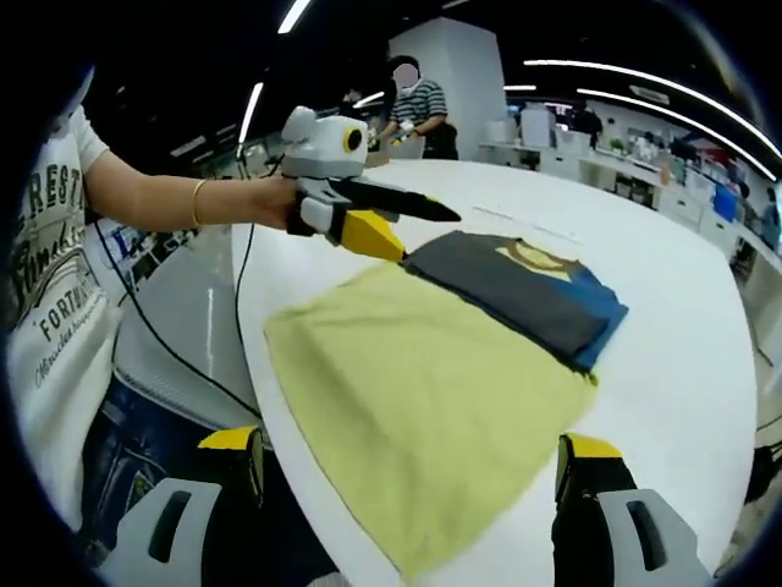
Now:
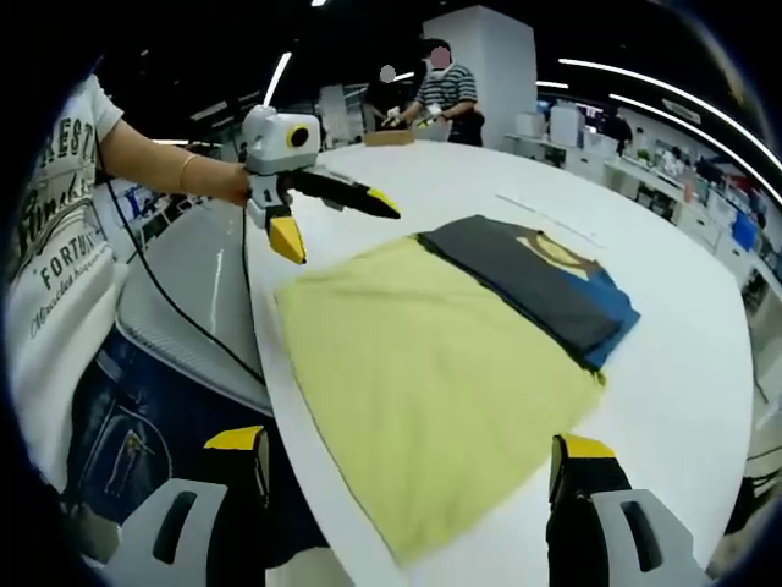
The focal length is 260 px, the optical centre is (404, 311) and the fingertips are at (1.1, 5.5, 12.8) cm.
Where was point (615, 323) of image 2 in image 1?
[602, 321]
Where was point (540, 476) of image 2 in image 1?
[542, 479]
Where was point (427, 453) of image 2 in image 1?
[423, 469]
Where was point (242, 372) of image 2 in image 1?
[242, 411]
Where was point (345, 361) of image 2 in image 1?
[336, 390]
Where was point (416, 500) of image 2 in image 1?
[417, 516]
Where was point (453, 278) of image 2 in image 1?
[436, 296]
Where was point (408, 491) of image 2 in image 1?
[408, 508]
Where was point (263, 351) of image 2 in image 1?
[257, 386]
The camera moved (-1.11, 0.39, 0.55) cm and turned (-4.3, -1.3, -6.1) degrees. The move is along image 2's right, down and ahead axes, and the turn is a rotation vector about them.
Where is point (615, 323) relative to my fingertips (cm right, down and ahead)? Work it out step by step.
Same point in image 1: (602, 321)
Lens distortion: too large to triangulate
Depth by eye ≈ 23.2 cm
Right of the camera ≈ 25.0 cm
Down from the camera ≈ 1.4 cm
Offset = (right, down, depth) − fingertips = (25.0, 1.4, 23.2) − (1.1, 5.5, 12.8) = (23.9, -4.1, 10.4) cm
Between the fingers? no
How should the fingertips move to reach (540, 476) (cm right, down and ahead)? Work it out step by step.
Same point in image 1: (542, 479)
Lens distortion: too large to triangulate
Depth by eye ≈ 14.9 cm
Right of the camera ≈ 10.5 cm
Down from the camera ≈ 12.6 cm
Offset = (right, down, depth) − fingertips = (10.5, 12.6, 14.9) − (1.1, 5.5, 12.8) = (9.4, 7.1, 2.1) cm
Between the fingers? no
